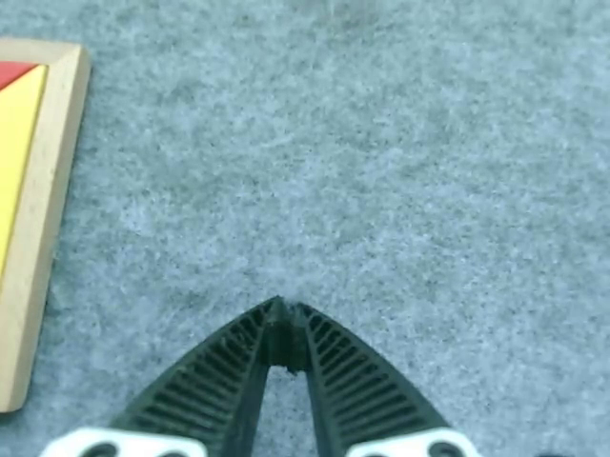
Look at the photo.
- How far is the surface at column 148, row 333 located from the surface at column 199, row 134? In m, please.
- 0.069 m
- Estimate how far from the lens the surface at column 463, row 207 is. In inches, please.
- 5.9 in
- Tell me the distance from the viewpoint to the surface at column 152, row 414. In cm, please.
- 8.2 cm
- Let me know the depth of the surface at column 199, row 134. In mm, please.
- 152 mm
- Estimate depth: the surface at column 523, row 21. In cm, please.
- 16.9 cm
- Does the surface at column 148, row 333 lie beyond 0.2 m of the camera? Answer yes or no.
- No
